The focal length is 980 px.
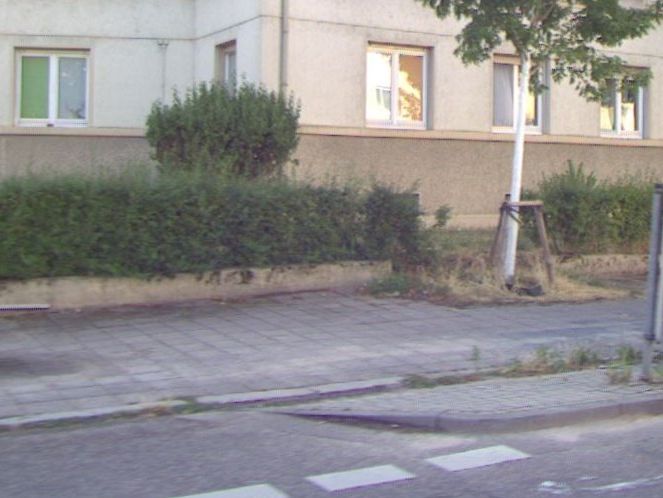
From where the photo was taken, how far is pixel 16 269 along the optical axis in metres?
10.0

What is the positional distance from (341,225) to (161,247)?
7.63ft

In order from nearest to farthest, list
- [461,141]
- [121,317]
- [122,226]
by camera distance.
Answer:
[121,317] < [122,226] < [461,141]

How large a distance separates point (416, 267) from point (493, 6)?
3153mm

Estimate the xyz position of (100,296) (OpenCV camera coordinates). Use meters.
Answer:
(-2.38, 0.45, 10.35)

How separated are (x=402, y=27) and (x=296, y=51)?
254cm

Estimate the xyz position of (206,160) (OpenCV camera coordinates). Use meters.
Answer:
(-1.41, -0.96, 11.08)

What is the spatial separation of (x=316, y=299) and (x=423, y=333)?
5.99ft

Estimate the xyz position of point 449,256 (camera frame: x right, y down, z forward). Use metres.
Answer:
(1.52, 0.08, 12.61)

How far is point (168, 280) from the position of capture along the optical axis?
1070 centimetres

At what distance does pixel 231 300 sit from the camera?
34.1 feet

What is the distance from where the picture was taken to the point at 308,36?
753 inches

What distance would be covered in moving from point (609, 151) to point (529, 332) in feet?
50.0

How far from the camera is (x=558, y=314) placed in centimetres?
1008

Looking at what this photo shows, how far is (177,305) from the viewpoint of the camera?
9926 millimetres

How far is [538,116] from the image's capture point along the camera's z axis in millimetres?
22172

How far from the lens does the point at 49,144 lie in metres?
21.8

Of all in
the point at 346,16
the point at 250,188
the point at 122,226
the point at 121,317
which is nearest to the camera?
the point at 121,317

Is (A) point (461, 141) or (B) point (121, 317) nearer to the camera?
(B) point (121, 317)

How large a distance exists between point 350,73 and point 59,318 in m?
11.3

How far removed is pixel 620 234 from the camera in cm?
1413

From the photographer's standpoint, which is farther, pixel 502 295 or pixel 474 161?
pixel 474 161

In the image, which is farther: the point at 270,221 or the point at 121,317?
the point at 270,221
